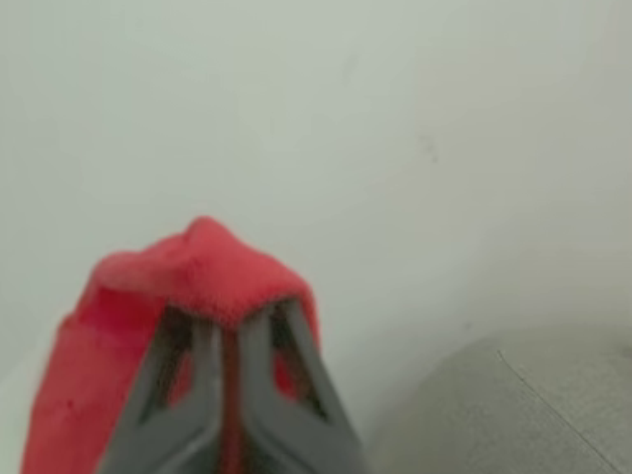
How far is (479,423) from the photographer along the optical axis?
0.63m

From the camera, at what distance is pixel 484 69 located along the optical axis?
0.71 m

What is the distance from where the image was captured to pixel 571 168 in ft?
2.65

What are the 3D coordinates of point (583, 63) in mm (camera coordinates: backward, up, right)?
(-750, 155, 235)

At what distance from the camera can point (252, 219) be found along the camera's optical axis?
26.44 inches

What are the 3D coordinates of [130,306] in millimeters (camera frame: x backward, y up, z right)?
(-109, -10, -25)

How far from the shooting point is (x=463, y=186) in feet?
2.49

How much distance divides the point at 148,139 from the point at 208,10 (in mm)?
105

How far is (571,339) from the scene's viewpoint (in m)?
0.68

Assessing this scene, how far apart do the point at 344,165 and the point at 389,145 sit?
0.04 meters

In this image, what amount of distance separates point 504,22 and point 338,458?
2.187 feet

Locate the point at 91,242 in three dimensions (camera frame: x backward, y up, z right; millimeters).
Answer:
(-620, -5, -177)

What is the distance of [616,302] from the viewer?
0.93 meters

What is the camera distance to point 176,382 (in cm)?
9.0

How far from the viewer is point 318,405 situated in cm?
8.8

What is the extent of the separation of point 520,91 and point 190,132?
304 mm
